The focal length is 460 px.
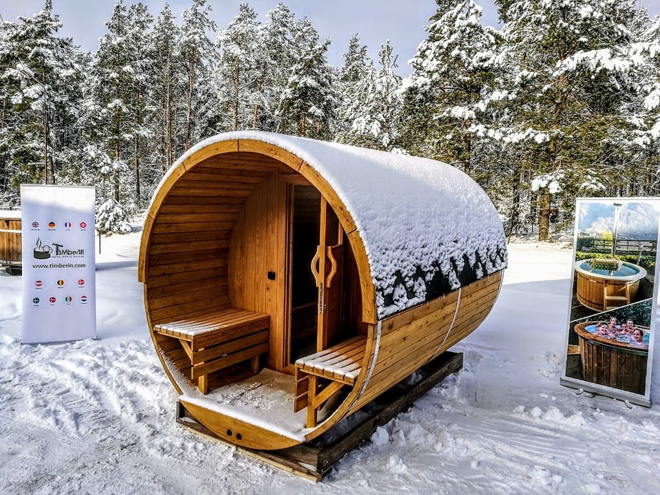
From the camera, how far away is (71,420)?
4109mm

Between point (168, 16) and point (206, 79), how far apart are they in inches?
157

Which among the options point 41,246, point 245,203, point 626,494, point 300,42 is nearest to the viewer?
point 626,494

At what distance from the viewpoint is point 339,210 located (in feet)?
9.81

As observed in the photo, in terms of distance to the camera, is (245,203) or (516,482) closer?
(516,482)

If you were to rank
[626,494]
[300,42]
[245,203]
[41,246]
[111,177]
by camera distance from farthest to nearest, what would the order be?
[300,42] → [111,177] → [41,246] → [245,203] → [626,494]

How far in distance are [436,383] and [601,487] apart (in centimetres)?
195

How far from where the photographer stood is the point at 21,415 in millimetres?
4164

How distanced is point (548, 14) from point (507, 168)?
789 cm

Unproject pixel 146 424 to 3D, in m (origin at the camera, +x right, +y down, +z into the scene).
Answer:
(-1.64, 1.58, 4.11)

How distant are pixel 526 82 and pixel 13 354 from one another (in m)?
16.1

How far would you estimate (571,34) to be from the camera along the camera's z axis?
14.9m

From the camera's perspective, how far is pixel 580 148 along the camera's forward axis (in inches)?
582

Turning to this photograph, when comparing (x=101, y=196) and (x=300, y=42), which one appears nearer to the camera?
(x=101, y=196)

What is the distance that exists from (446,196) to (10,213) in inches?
443

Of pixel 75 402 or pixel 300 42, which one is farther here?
pixel 300 42

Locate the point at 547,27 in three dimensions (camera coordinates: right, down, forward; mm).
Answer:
(7253, -7321, 15367)

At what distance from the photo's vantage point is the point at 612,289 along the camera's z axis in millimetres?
4734

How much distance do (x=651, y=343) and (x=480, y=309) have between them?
160 cm

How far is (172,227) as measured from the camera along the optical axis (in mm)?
4219

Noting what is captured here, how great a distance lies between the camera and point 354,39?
33.0 metres

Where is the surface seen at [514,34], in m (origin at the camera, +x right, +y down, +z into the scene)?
(6.97, -8.03, 17.41)

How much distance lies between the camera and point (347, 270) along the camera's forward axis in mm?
4609
